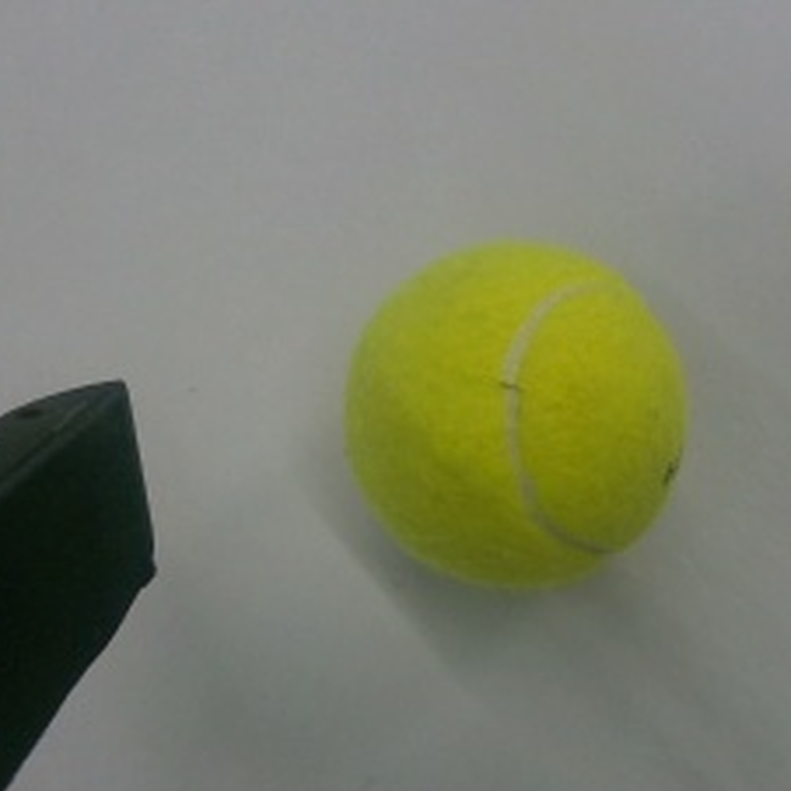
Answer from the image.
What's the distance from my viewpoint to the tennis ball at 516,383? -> 12.0cm.
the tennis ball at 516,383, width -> 6.0cm.
